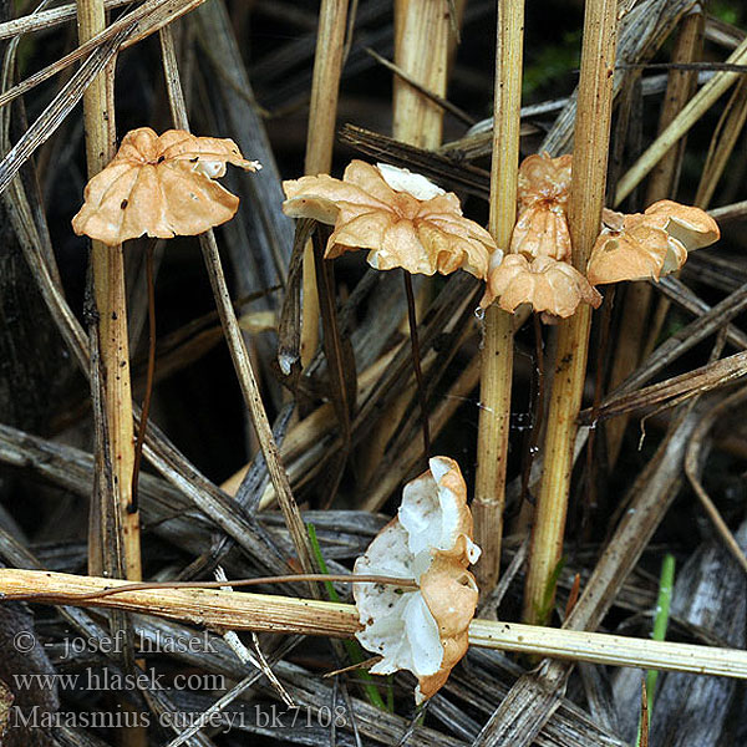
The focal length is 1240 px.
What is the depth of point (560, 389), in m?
0.066
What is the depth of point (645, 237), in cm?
6.0
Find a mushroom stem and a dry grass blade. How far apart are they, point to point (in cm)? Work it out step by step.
Mushroom stem: at (150, 371), depth ≈ 6.5 cm
Dry grass blade: at (235, 338), depth ≈ 6.7 cm
Gap in the image plane ≈ 0.5 cm
Depth gap = 6.7 − 6.5 = 0.2 cm
Straight-line distance = √(gap in the image plane² + depth gap²) = √(0.5² + 0.2²) = 0.5 cm
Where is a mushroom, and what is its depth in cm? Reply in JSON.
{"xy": [436, 572], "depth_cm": 5.8}
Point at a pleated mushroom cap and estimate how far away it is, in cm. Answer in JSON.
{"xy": [392, 220], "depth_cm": 6.0}
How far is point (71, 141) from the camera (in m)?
0.085
